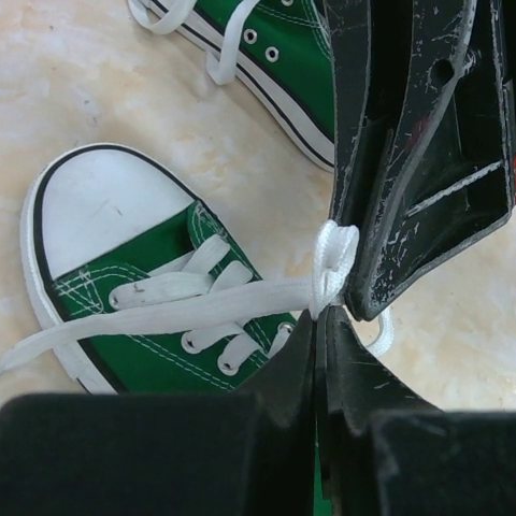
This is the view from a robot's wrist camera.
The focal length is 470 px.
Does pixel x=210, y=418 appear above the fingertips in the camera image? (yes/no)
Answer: no
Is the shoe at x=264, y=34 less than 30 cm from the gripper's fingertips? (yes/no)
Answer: yes
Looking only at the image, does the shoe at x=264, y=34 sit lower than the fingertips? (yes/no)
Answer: no
